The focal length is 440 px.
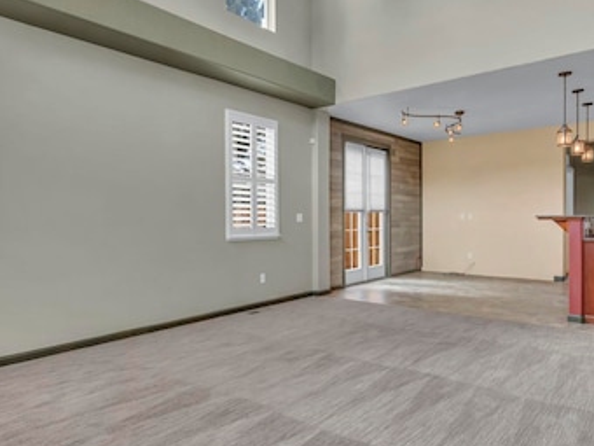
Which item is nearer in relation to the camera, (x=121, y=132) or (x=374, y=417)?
(x=374, y=417)

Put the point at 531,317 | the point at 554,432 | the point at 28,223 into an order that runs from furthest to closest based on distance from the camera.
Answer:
the point at 531,317, the point at 28,223, the point at 554,432

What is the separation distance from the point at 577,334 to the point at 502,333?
0.69 meters

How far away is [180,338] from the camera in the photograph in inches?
170

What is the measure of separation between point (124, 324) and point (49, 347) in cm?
75

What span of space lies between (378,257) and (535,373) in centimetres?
522

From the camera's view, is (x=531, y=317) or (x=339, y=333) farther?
(x=531, y=317)

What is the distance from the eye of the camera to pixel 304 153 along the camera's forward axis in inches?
265

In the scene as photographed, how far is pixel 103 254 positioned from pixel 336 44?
174 inches

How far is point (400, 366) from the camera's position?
3.53m

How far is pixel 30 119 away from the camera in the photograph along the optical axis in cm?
362

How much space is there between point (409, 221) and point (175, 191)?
5.84 metres

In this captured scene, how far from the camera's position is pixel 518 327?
190 inches

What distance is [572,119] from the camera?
7479mm

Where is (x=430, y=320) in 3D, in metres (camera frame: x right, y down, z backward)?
(1.49, 1.12, -5.10)

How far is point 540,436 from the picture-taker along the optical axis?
2445 millimetres

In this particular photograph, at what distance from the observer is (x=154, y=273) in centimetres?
460

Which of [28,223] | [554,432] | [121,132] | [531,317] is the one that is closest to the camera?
[554,432]

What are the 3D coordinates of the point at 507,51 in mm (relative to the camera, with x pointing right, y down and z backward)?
(2302, -1896, -5077)

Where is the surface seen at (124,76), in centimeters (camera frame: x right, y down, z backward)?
(-176, -148, -433)

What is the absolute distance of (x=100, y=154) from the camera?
412 cm

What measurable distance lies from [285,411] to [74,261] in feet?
8.17
